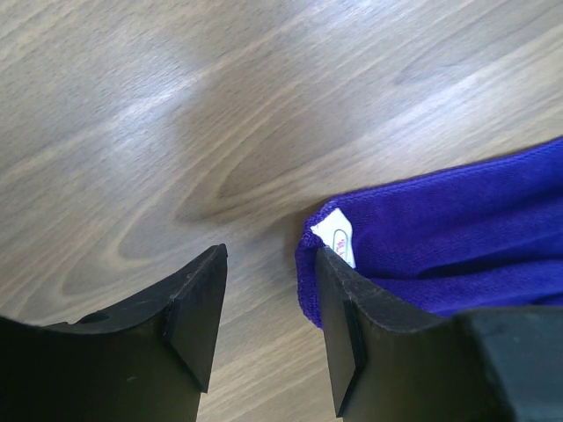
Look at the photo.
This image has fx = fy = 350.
From where the picture was taken, pixel (87, 178) is about 0.150 m away.
From where the picture was taken, pixel (201, 136) is about 0.151 m away.
From where the picture was taken, pixel (442, 185) is about 0.175 m away.
From where the picture was taken, pixel (435, 169) is about 0.174 m away.
From where the picture was taken, pixel (269, 402) is about 0.221 m away.
From where the picture was taken, pixel (306, 246) is about 0.166 m away.
